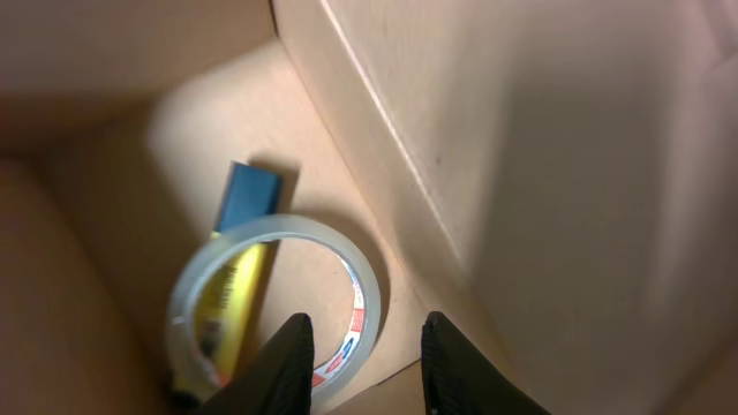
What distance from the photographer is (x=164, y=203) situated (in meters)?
0.181

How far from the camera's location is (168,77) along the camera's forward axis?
16.2cm

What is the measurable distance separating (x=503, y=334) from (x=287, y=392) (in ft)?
0.193

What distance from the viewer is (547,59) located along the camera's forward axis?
101mm

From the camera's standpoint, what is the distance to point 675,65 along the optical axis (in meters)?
0.110

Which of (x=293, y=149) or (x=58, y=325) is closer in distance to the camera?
(x=58, y=325)

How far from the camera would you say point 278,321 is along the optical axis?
19.0 centimetres

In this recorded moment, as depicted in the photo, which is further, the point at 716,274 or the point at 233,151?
the point at 233,151

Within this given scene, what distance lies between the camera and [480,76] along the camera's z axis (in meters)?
0.097

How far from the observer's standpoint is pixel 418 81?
0.307ft

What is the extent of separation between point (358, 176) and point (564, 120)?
9.7cm

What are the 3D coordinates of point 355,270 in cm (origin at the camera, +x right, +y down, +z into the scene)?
(-0.5, 3.1, 17.9)

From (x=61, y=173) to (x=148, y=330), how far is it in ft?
0.277

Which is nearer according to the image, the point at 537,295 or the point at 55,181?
the point at 537,295

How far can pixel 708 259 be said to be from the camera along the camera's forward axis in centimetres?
11.2

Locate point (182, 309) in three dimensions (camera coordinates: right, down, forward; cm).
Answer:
(-7.8, 4.4, 15.8)

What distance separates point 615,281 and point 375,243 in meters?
0.112

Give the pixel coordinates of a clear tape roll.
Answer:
(369, 289)
